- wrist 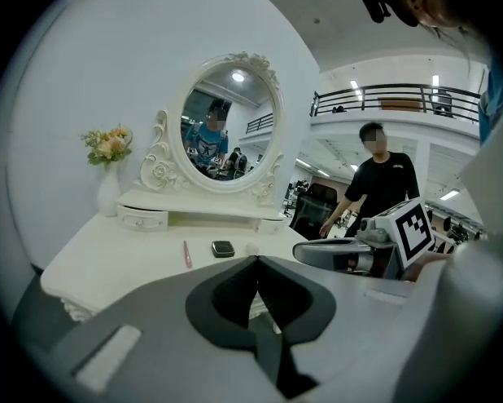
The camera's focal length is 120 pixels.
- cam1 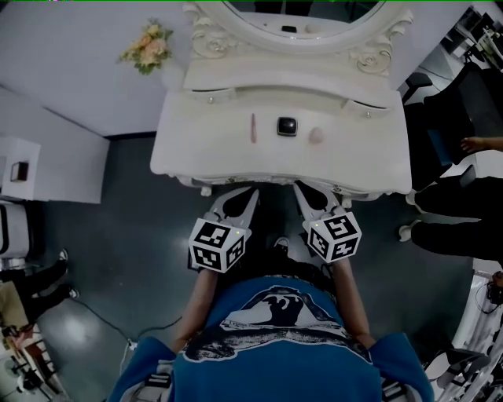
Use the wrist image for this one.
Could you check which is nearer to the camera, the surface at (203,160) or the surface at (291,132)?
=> The surface at (203,160)
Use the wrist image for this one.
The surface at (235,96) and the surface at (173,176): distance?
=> About 18 inches
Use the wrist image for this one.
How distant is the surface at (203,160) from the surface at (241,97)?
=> About 14 inches
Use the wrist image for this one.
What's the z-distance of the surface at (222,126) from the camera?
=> About 19 inches
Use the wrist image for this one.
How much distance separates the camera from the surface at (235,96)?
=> About 18 inches
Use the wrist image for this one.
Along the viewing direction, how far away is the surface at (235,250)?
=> About 17 inches
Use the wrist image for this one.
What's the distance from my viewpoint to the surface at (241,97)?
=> About 19 inches
